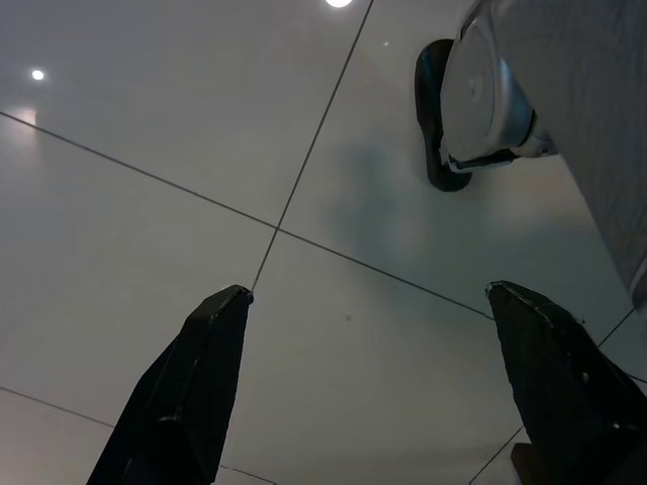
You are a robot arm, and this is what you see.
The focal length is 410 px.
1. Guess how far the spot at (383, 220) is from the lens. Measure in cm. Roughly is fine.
61 cm.
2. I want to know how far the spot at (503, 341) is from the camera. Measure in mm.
103 mm.
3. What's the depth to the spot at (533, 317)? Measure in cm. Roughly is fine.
9 cm.
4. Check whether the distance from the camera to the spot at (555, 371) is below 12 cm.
Yes.
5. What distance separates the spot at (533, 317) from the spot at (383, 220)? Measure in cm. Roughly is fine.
53 cm.
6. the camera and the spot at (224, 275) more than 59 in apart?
No.
